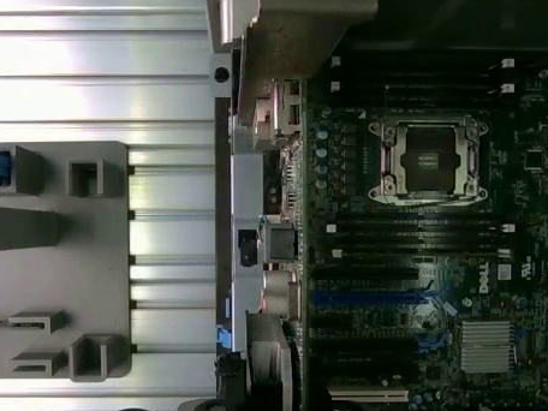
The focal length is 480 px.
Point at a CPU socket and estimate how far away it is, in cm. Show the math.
Location: (430, 153)
Endpoints: (381, 161), (480, 161)
Size in the image = 480 − 381 = 99 px
Actual size ≈ 8.3 cm
Distance from the camera = focal length × actual size ÷ size in the image = 480 × 8.3 ÷ 99 = 40.2 cm
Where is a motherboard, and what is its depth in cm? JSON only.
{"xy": [439, 198], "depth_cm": 39.7}
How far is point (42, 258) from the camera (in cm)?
41.2
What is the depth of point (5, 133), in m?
0.41
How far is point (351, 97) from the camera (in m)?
0.39
